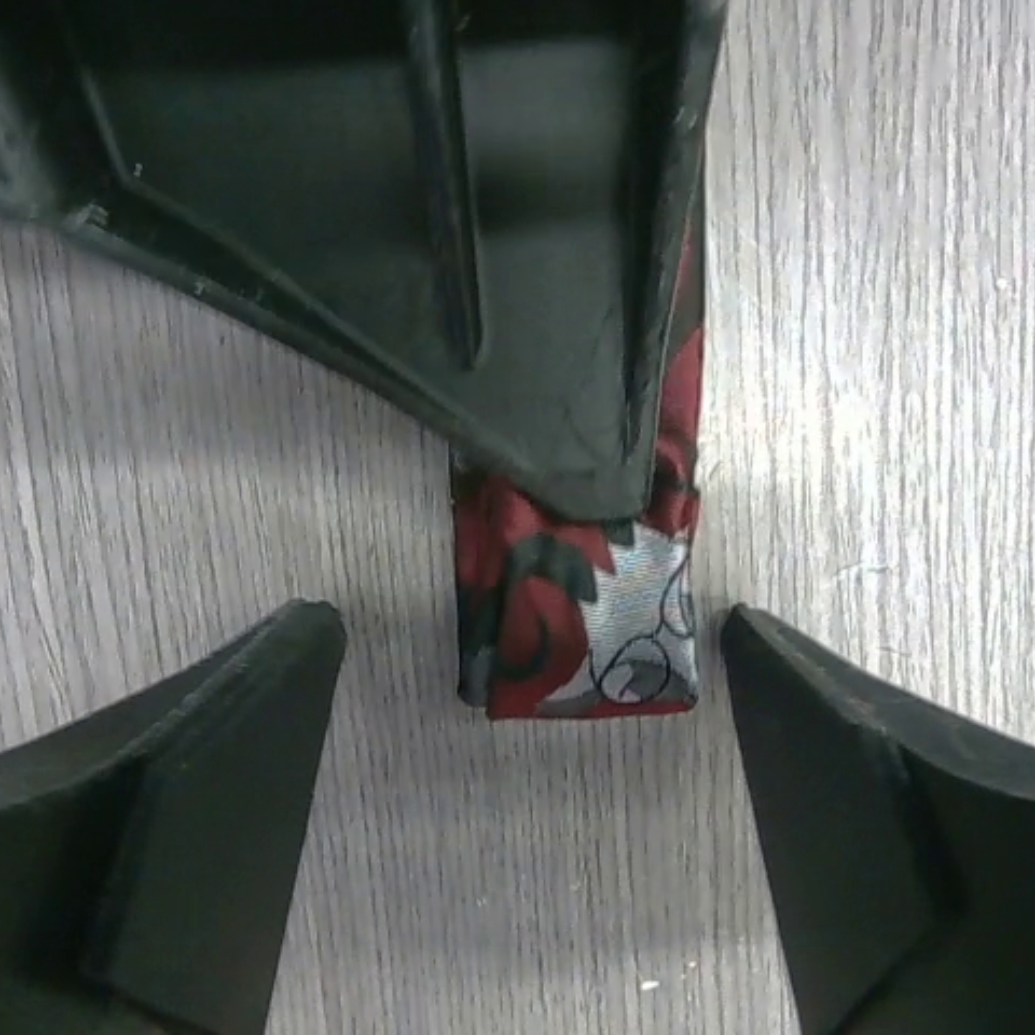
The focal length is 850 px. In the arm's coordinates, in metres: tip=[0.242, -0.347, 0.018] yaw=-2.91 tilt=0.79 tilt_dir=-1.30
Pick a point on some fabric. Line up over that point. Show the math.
Fabric: at (574, 613)
Spot straight below the gripper: (530, 625)
Offset right in the image ≈ 0.007 m
Offset up in the image ≈ 0.008 m
Image right, in the arm's axes = (cos(yaw), sin(yaw)) = (cos(-2.91), sin(-2.91)) = (-0.973, -0.230)
Image up, in the arm's axes = (-sin(yaw), cos(yaw)) = (0.230, -0.973)
Move = offset right × image right + offset up × image up = 0.007 × (-0.973, -0.230) + 0.008 × (0.230, -0.973) = (-0.005, -0.009) m
New position = tip + move = (0.242, -0.347) + (-0.005, -0.009) = (0.237, -0.356) m
Length of the move = √((-0.005)² + (-0.009)²) = 0.010 m
Lined up before the move (within 0.02 m)? 0.010 < 0.02, so yes
